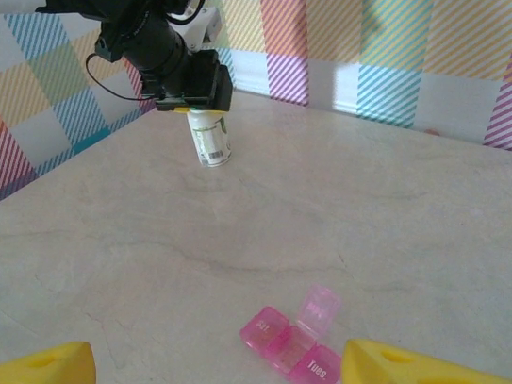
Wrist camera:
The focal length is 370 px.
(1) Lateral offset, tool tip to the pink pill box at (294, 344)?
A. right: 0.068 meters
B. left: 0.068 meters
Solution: A
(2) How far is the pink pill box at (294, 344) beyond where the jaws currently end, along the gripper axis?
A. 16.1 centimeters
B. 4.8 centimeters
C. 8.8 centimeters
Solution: A
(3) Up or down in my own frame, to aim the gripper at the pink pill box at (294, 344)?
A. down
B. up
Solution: A
